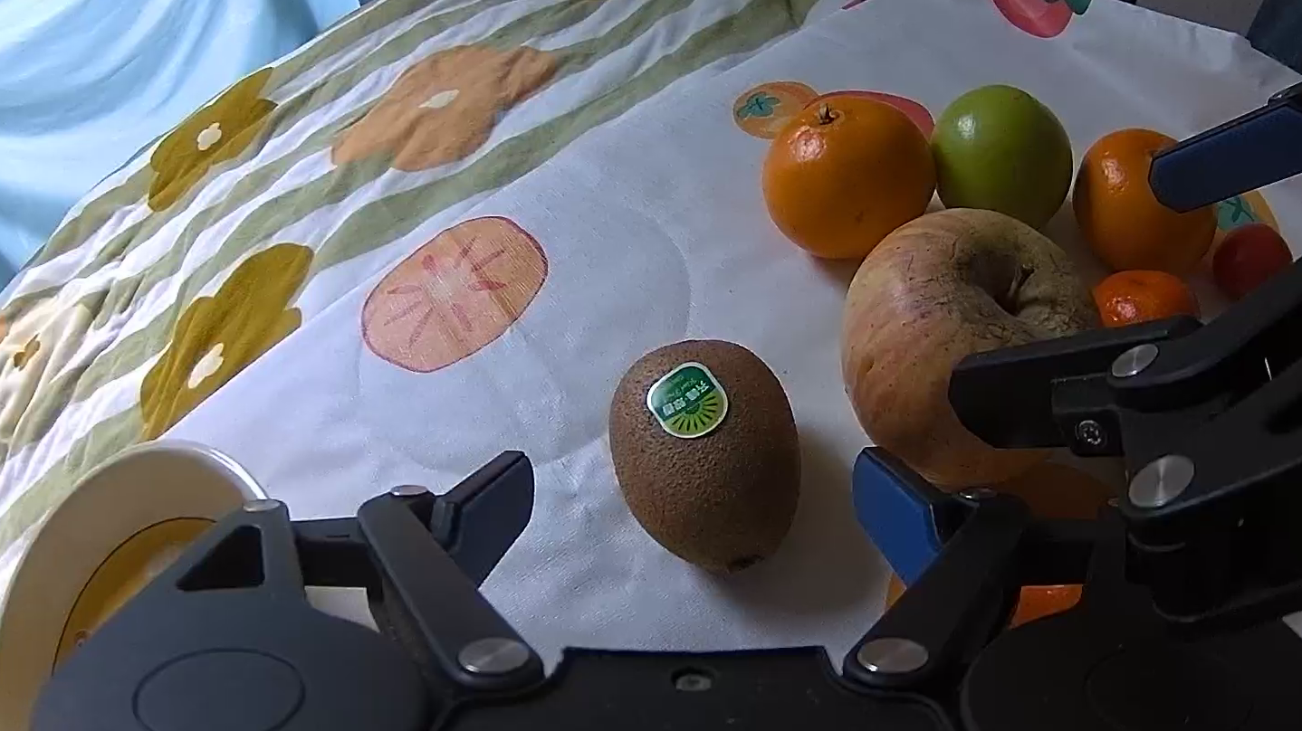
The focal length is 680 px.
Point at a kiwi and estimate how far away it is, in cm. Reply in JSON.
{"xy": [707, 456], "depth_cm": 15.8}
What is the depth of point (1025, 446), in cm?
10.8
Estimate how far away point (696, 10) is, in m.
0.772
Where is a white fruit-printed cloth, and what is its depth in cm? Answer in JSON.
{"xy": [569, 190], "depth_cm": 29.7}
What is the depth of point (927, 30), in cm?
35.1
